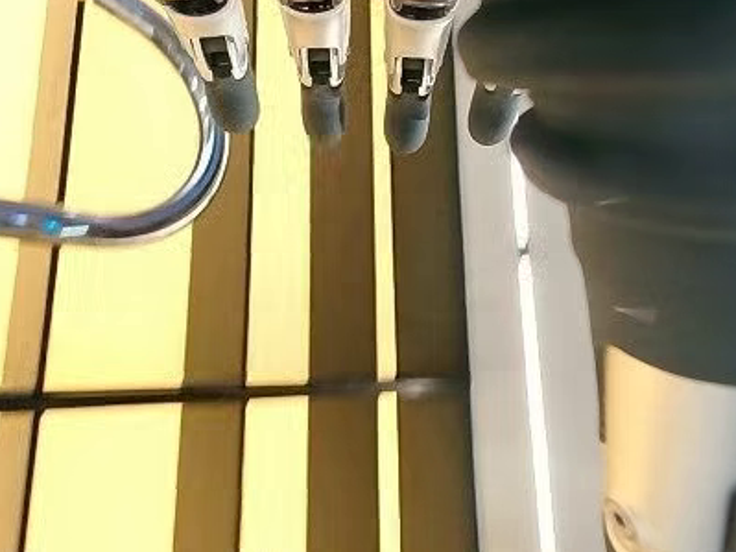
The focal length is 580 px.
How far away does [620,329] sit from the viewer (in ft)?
0.21

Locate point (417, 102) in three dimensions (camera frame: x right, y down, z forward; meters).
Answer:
(0.015, -0.053, 0.173)

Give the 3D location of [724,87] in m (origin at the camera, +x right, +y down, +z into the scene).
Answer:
(0.030, -0.016, 0.048)

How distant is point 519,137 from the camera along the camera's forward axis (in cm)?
6.6

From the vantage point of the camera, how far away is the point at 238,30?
13.0cm

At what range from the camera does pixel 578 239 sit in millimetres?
65

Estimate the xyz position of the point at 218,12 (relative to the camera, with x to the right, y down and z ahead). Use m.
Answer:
(-0.032, -0.056, 0.121)

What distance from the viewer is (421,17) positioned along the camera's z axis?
138 mm

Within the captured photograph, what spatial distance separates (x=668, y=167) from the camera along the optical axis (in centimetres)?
5.3

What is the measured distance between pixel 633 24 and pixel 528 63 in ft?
0.04

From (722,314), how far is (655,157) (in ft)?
0.06

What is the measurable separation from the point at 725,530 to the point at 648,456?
0.01 m

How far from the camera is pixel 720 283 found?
0.06 metres

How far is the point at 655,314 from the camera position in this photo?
0.06 metres

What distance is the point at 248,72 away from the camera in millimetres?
157
